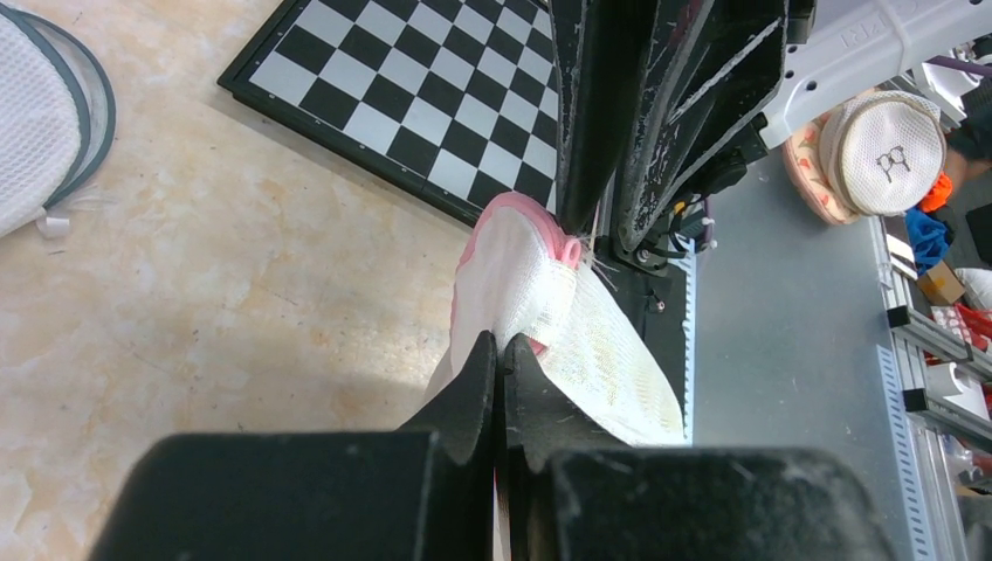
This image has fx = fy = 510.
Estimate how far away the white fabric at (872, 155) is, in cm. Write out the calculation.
Real span ~ 17.8 cm
Edges: (821, 165), (944, 143)
Span in the image = sqrt((944 - 821)**2 + (165 - 143)**2) = 125 px
Depth = focal length * real span / span in the image = 510 * 17.8 / 125 = 72.6 cm
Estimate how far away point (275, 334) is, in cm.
32.8
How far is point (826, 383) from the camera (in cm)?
60.0
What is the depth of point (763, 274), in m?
0.62
